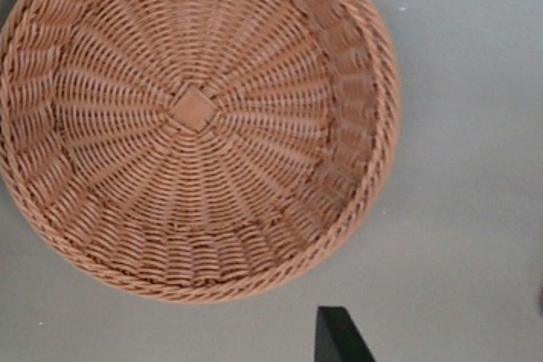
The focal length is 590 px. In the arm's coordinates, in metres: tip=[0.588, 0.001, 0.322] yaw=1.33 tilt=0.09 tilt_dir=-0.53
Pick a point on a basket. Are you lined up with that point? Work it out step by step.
Basket: at (194, 103)
Going straight down, the gripper lands at: (182, 95)
Gap right in the picture ≈ 0.010 m
Gap up in the picture ≈ -0.006 m
Picture right, in the arm's axes = (cos(yaw), sin(yaw)) = (cos(1.33), sin(1.33)) = (0.238, 0.971)
Picture up, in the arm's axes = (-sin(yaw), cos(yaw)) = (-0.971, 0.238)
Move = gap right × picture right + gap up × picture up = 0.010 × (0.238, 0.971) + (-0.006) × (-0.971, 0.238) = (0.008, 0.008) m
New position = tip + move = (0.588, 0.001) + (0.008, 0.008) = (0.596, 0.009) m
Distance to move = √(0.008² + 0.008²) = 0.011 m
Lined up (within 0.02 m)? 0.011 < 0.02, so yes
